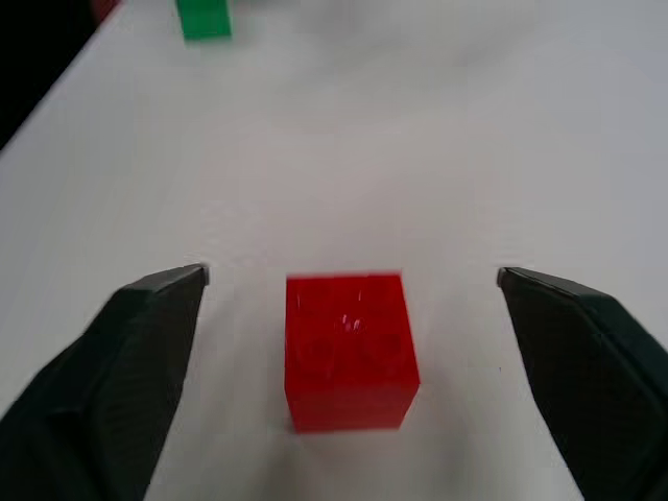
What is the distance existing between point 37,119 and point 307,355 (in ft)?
0.783

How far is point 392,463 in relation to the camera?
0.127 meters

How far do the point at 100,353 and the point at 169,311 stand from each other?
0.063ft

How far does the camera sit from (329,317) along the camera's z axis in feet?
0.366

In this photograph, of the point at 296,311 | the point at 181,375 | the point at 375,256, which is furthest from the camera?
the point at 375,256

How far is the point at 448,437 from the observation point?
127 millimetres

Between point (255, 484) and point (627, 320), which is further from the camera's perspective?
point (255, 484)

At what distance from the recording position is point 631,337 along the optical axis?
0.064m

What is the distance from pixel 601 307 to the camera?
0.070m

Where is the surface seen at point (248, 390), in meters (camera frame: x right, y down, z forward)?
(-0.027, 0.047, 0.138)

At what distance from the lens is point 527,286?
89 mm

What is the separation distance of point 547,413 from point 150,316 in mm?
76

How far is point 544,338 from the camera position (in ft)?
0.268

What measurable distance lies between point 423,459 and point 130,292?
0.100 meters

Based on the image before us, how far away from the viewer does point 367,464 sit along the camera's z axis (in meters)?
0.128

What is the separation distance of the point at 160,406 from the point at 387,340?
0.057m

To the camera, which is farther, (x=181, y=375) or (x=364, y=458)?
(x=364, y=458)

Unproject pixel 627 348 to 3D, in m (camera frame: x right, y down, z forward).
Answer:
(0.045, 0.015, 0.062)

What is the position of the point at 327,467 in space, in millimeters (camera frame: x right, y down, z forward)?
(-1, 67, 128)

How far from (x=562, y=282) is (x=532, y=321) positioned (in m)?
0.010

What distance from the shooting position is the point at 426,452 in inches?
5.00

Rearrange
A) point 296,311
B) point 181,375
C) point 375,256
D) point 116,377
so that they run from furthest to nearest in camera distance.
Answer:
point 375,256
point 296,311
point 181,375
point 116,377

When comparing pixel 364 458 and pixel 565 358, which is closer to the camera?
pixel 565 358
